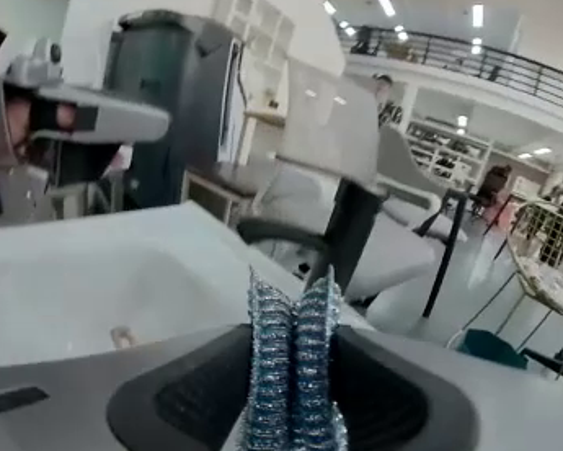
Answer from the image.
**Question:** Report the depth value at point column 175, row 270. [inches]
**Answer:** 13.1 in

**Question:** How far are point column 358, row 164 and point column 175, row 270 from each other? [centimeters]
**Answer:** 72.8 cm

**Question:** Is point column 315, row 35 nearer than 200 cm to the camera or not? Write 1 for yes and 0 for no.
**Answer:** 0

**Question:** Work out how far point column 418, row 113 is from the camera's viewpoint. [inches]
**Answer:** 179.7 in

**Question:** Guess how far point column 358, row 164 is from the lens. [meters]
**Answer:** 0.850 m

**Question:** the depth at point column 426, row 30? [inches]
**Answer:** 144.9 in

